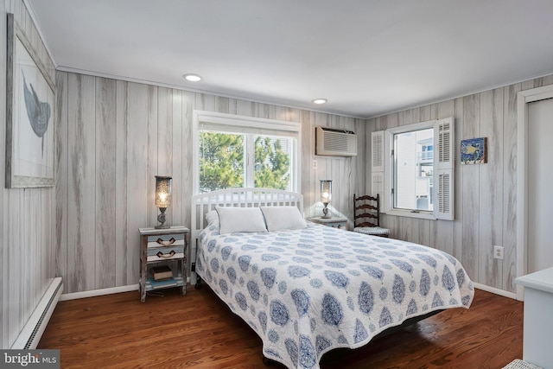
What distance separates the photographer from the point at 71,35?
2.38m

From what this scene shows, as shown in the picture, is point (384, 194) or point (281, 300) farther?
point (384, 194)

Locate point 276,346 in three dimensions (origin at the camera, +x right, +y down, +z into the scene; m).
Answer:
(0.00, 0.95, 1.77)

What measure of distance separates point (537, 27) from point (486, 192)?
6.35ft

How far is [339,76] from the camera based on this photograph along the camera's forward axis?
3184 millimetres

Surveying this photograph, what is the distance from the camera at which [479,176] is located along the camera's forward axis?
3.58 m

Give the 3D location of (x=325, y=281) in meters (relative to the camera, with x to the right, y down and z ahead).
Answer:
(0.29, 0.58, 1.81)

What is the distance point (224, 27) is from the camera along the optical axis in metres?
2.21

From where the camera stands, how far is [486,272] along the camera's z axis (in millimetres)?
3525

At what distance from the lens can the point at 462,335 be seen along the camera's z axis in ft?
7.98

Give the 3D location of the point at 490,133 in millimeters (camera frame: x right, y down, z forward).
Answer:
(2479, -591, 3482)

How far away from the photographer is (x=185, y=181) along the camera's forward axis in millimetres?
3629

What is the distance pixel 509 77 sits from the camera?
124 inches

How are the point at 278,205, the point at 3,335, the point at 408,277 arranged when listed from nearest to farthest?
the point at 3,335, the point at 408,277, the point at 278,205

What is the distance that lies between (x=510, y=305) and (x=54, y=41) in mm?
4907

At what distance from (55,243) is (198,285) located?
1.50 meters

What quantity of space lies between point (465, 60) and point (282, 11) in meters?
1.82

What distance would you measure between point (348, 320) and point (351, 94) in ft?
9.45

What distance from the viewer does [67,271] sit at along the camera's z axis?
3051 mm

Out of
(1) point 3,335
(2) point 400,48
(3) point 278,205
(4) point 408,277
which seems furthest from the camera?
(3) point 278,205

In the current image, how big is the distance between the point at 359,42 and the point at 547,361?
2251 millimetres

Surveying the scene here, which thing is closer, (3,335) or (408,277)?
(3,335)

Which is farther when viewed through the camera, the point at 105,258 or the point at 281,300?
the point at 105,258
